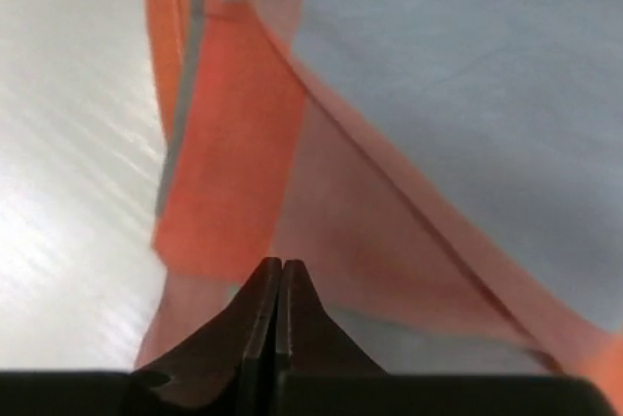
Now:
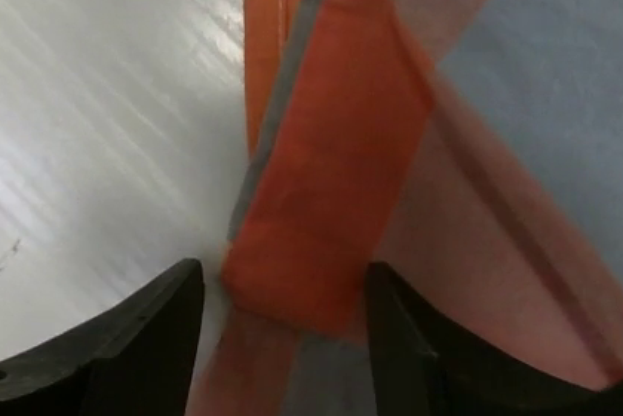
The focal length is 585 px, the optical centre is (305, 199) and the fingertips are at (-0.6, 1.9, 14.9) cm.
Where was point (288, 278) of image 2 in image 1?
[208, 241]
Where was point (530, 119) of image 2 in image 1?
[359, 77]
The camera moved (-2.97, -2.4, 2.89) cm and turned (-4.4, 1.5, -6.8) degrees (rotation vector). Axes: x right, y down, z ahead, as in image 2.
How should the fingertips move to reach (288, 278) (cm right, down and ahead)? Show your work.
In image 1: (208, 241)
Lens distortion: small
Without the rotation = (208, 241) rotated by (4.4, -1.5, 6.8) degrees = (191, 183)
Parallax in x = 191 - 288 = -97 px
Pixels from centre = 191 - 305 = -114 px
Depth = (focal length × move right - pixels from centre × move ahead) / parallax = (585 × (-2.97) - (-114) × 2.89) / (-97) = (-1737.45 - (-329.46)) / (-97) = -1407.99 / (-97) = 14.5 cm
Right of the camera = (x - centre x) × depth / focal length = (288 - 305) × 14.5 / 585 = -0.4 cm
Down from the camera = (y - centre y) × depth / focal length = (278 - 199) × 14.5 / 585 = 2.0 cm
Offset = (right, down, depth) - fingertips = (-0.4, 2.0, 14.5) - (-0.6, 1.9, 14.9) = (0.2, 0.1, -0.4) cm
Between the fingers? yes
